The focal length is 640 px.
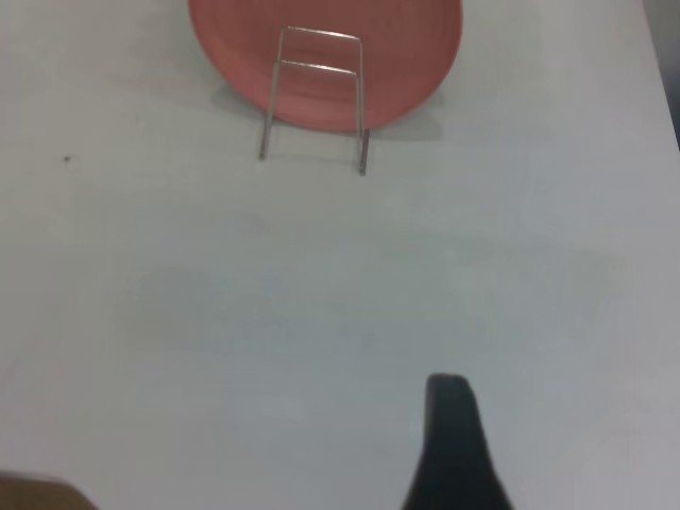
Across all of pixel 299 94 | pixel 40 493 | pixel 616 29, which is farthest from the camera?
pixel 616 29

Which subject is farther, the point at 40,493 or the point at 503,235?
the point at 503,235

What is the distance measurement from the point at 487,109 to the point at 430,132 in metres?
0.061

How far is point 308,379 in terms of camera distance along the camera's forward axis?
44.3cm

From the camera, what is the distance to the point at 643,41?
651 millimetres

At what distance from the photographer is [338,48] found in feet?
1.758

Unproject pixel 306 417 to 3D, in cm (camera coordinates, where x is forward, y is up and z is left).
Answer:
(43.0, -10.4, 1.8)

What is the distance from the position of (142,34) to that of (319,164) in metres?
0.219

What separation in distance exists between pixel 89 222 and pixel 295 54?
214mm

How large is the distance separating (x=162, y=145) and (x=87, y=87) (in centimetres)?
9.3

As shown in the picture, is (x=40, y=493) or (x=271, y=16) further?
(x=271, y=16)

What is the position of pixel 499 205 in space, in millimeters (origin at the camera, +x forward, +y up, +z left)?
(533, 45, -136)

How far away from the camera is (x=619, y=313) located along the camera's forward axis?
488 mm

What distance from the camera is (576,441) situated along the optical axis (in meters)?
0.435

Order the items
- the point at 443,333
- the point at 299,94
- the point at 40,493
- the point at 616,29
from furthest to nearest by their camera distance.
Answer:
the point at 616,29 > the point at 299,94 > the point at 443,333 > the point at 40,493

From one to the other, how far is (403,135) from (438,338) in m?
0.194

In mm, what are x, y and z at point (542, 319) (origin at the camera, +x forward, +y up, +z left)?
(481, -44, -154)

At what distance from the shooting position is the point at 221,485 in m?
0.404

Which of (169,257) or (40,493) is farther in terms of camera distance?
(169,257)

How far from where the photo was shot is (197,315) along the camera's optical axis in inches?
18.22

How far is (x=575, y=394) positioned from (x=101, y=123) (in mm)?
430

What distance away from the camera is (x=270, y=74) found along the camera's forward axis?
21.35 inches

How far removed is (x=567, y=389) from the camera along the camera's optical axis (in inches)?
17.86
